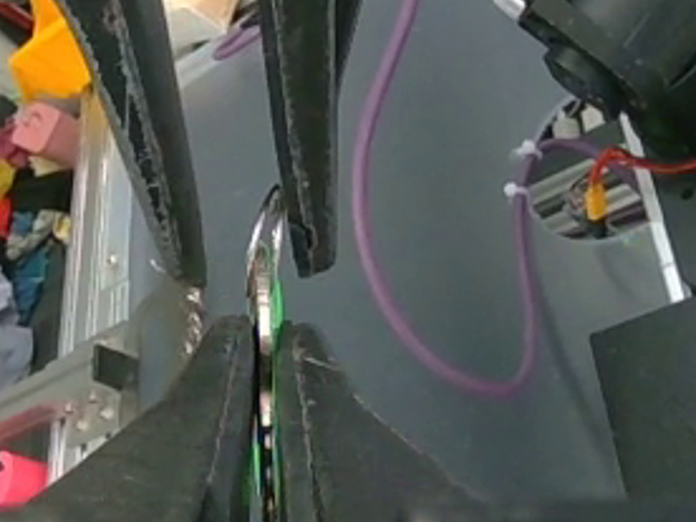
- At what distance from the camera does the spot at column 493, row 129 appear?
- 61.5 cm.
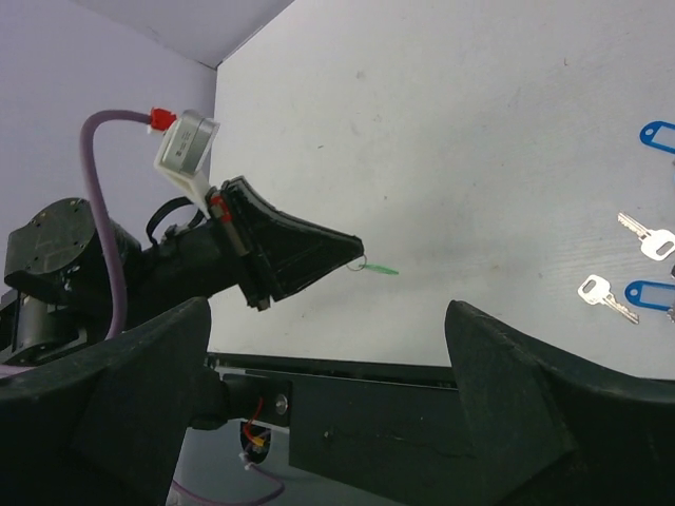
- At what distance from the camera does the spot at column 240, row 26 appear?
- 92.9 cm.
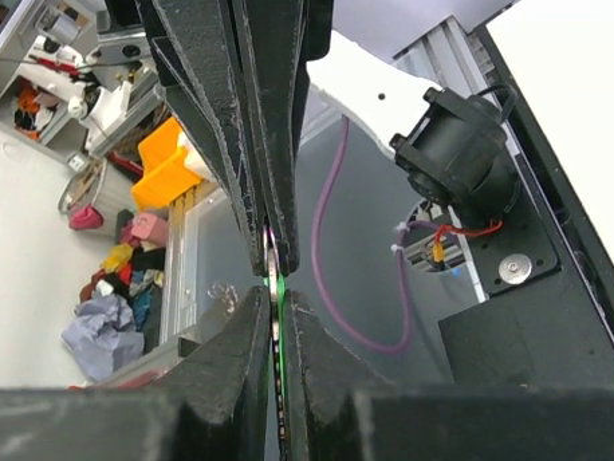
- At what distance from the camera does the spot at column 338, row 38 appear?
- 45.3 cm.
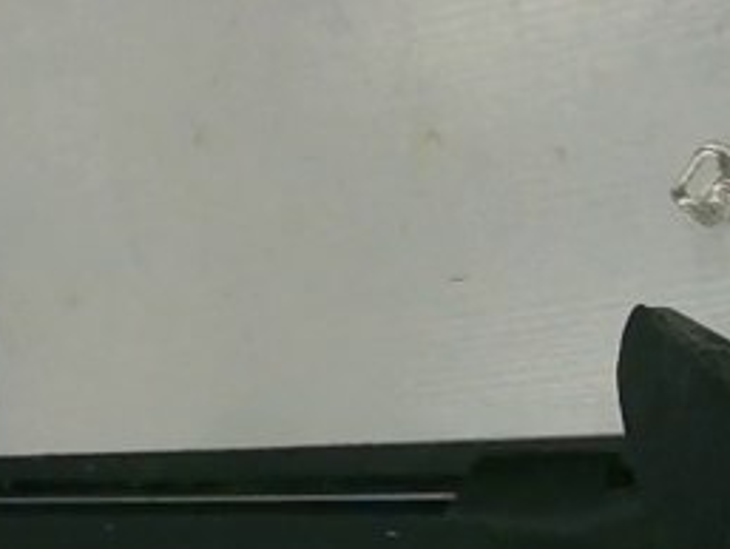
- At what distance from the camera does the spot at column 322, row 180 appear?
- 41.0 cm.
